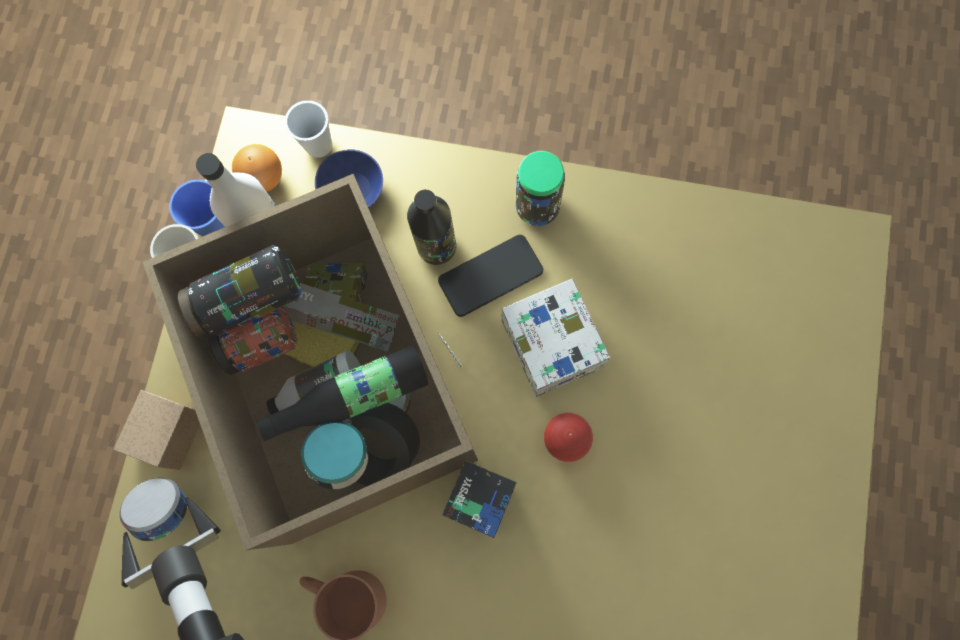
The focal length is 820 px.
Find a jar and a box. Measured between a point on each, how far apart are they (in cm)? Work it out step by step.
Jar: pixel (254, 342), depth ~ 110.7 cm
Box: pixel (158, 431), depth ~ 116.3 cm
Gap across the image ~ 19.9 cm
Depth gap = 116.3 - 110.7 = 5.6 cm
Total distance = sqrt(gap across the image**2 + depth gap**2) = sqrt(19.9**2 + 5.6**2) = 20.7 cm
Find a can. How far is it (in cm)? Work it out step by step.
Pixel: (334, 455)
Edge pixels: (322, 424), (347, 485)
Span in pixels = sqrt((347 - 322)**2 + (485 - 424)**2) = 66 px
Physical span ~ 8.8 cm
Distance = focal length * physical span / span in pixels = 820 * 8.8 / 66 = 109.3 cm
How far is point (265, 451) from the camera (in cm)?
123.2
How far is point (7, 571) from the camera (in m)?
1.83
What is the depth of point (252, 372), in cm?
126.0
